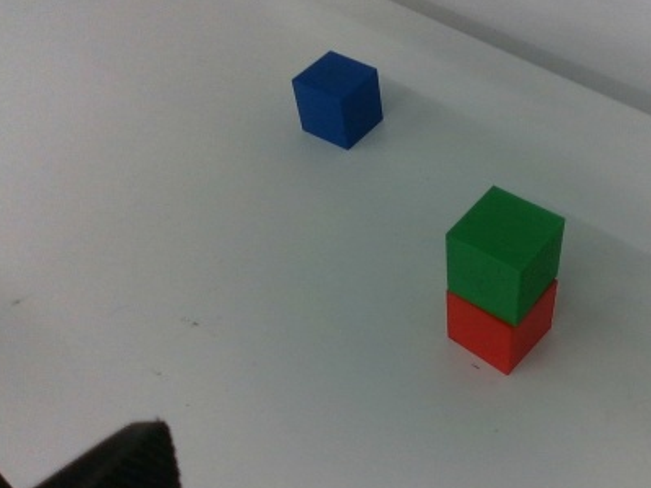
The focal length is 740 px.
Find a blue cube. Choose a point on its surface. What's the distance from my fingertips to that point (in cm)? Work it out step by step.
Where the fingertips would meet: at (478, 486), depth ~ 11.9 cm
Blue cube: at (336, 85), depth ~ 57.4 cm
Ahead = object depth - fingertip depth = 57.4 - 11.9 = 45.5 cm
Right of the fingertips ~ -8.2 cm
Down from the fingertips ~ -18.9 cm
Total distance = sqrt(ahead**2 + right**2 + down**2) = sqrt(45.5**2 + (-8.2)**2 + (-18.9)**2) = 49.9 cm
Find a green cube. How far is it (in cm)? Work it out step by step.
Position in the image: (506, 235)
Edge pixels: (475, 303), (529, 203)
Size in pixels = sqrt((529 - 475)**2 + (303 - 203)**2) = 114 px
Physical size ~ 6.5 cm
Distance from the camera = focal length * physical size / size in pixels = 740 * 6.5 / 114 = 42.2 cm
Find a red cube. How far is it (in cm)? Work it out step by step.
Position in the image: (500, 341)
Edge pixels: (450, 336), (550, 325)
Size in pixels = sqrt((550 - 450)**2 + (336 - 325)**2) = 101 px
Physical size ~ 6.4 cm
Distance from the camera = focal length * physical size / size in pixels = 740 * 6.4 / 101 = 46.9 cm
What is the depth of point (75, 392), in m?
0.458
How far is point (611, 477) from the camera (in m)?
0.420
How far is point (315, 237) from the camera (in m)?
0.539
